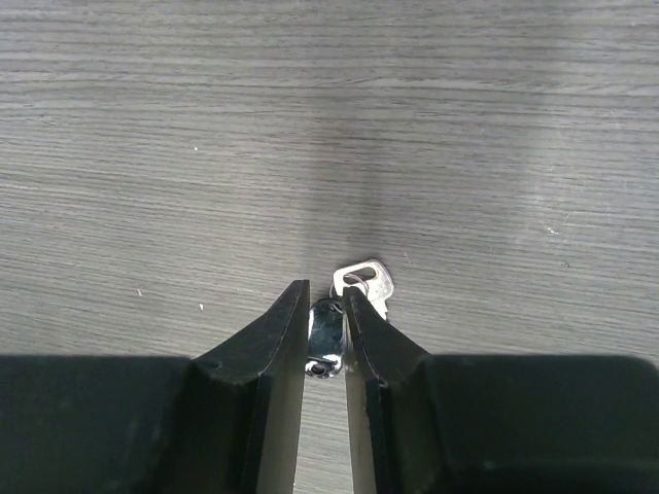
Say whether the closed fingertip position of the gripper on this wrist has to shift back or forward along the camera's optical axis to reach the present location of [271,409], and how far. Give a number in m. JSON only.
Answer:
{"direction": "back", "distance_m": 0.084}

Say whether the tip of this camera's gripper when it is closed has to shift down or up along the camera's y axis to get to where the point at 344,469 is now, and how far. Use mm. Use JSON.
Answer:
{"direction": "down", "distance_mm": 106}

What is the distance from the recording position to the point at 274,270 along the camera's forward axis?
0.599 ft

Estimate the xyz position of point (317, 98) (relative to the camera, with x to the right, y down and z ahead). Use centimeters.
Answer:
(-0.5, -5.5, 15.0)

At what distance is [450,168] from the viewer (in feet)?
0.490

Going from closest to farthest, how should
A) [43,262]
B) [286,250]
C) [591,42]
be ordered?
[591,42] → [286,250] → [43,262]

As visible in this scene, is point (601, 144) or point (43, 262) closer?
point (601, 144)

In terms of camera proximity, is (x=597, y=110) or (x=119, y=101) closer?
(x=597, y=110)

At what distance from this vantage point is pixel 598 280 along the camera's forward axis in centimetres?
15.3

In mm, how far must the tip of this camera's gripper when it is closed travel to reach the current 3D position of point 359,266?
27

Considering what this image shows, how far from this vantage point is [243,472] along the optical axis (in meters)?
0.062

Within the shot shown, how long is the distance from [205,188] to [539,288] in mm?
144

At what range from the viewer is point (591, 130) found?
0.135 m

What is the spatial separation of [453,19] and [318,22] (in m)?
0.046

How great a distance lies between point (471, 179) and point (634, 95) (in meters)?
0.056

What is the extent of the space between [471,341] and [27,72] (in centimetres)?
22.4

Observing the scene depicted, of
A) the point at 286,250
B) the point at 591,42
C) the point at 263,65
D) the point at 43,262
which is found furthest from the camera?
the point at 43,262

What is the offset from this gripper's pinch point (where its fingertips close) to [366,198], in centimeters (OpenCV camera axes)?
(1.7, -3.7, 1.1)

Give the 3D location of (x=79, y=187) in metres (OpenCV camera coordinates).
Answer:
(-0.119, -0.028, 0.189)

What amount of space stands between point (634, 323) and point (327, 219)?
0.128m

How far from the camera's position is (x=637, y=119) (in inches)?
5.15

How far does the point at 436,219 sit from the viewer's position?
0.158 m

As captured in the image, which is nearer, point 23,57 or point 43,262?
point 23,57

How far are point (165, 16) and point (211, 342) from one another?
0.147 m

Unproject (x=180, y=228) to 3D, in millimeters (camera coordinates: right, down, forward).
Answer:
(-69, -8, 185)

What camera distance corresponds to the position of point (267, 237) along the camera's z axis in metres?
0.177

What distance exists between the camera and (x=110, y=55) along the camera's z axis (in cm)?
16.1
